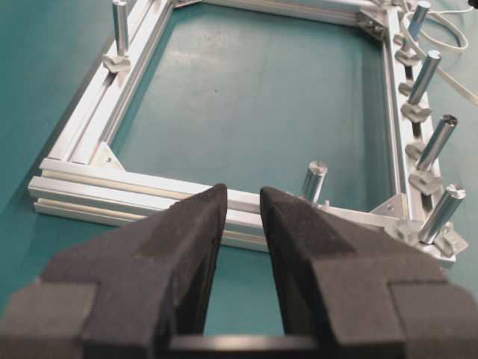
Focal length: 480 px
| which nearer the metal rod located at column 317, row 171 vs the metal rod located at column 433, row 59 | the metal rod located at column 317, row 171 |
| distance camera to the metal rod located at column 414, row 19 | 46.1 cm |
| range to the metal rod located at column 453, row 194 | 30.2 cm |
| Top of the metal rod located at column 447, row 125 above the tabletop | 8.2 cm |
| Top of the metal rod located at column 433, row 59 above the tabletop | 8.2 cm |
